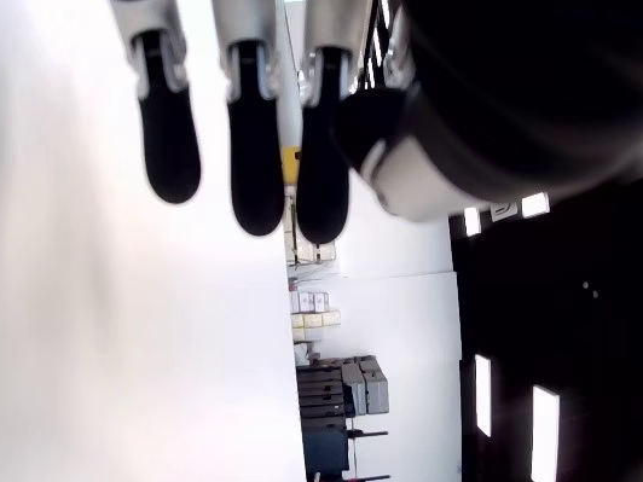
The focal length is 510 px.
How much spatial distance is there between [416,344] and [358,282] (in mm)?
733

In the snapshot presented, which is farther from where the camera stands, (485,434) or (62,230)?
(485,434)

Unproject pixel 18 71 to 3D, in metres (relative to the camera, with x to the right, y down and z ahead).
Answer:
(-0.065, -0.036, 0.087)

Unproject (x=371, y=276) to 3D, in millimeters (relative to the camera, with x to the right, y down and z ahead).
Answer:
(410, 288, 4153)

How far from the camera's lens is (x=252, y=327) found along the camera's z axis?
1.177ft

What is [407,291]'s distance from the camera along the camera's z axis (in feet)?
13.668

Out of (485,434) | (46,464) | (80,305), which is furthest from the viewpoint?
(485,434)

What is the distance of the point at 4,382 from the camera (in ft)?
0.249

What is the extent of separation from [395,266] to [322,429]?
1.558 m

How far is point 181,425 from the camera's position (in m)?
0.181

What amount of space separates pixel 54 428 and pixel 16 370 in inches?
0.73

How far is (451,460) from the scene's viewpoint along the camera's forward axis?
13.628 feet

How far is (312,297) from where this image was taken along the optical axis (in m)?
4.131

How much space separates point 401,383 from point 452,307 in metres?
0.774

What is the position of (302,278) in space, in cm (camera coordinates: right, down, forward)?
(-15.2, 30.6, 414.4)

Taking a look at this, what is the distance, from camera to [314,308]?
4.123 m

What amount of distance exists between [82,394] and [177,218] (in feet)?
0.361

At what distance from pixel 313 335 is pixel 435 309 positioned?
3.408 feet

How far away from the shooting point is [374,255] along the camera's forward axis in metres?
4.153

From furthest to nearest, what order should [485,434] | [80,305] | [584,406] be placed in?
[485,434], [584,406], [80,305]

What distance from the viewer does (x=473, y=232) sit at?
4260 mm

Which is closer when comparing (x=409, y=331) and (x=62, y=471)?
(x=62, y=471)

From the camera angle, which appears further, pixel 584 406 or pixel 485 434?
pixel 485 434
